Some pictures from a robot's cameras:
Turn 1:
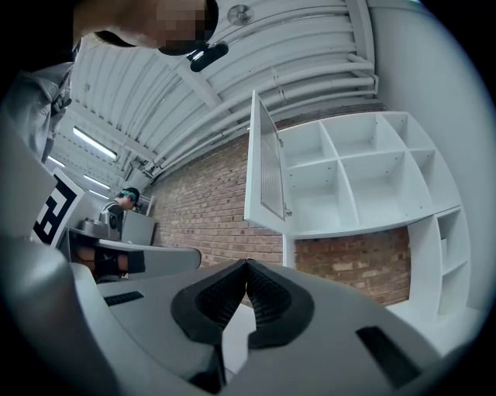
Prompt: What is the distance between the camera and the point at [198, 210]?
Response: 127 cm

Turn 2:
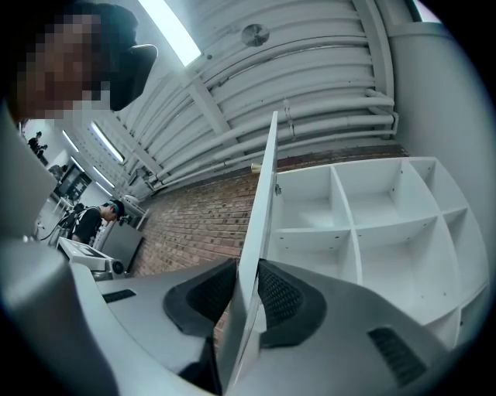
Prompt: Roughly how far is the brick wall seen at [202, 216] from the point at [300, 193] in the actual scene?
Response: 96 cm

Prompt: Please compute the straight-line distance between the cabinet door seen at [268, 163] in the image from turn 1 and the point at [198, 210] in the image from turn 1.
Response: 112 cm

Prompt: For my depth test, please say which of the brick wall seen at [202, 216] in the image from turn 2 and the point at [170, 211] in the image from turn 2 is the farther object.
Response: The point at [170, 211] in the image from turn 2

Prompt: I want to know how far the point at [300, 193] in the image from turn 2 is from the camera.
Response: 66 cm

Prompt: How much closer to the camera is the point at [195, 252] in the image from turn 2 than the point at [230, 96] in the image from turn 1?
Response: 32 cm

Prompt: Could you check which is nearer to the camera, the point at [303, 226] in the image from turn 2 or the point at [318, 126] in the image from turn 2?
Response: The point at [303, 226] in the image from turn 2

